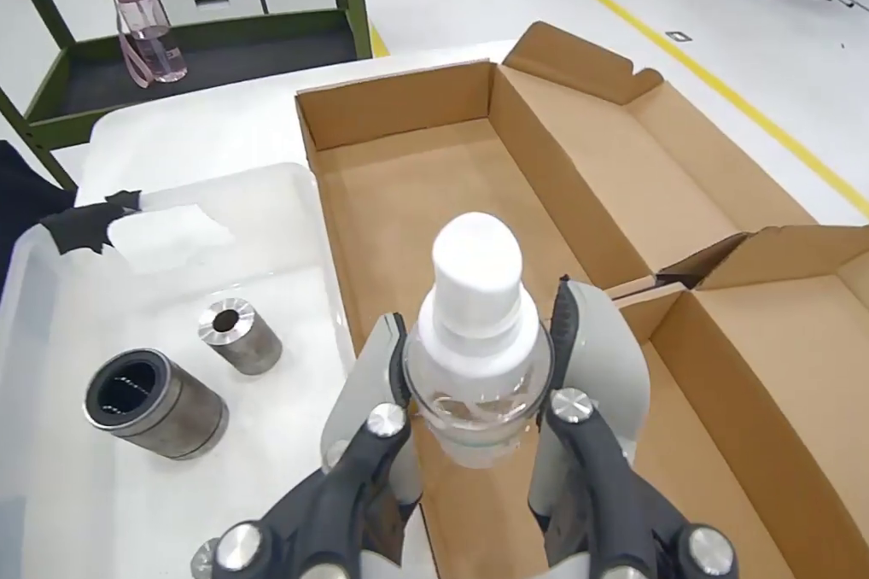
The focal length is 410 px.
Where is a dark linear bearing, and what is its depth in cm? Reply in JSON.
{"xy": [152, 406], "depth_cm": 22.3}
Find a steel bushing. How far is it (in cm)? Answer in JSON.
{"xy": [237, 334], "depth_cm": 27.1}
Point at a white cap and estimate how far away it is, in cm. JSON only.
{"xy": [477, 254], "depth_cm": 7.5}
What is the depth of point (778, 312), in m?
0.297
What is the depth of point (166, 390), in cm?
22.9
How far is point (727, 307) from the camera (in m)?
0.280
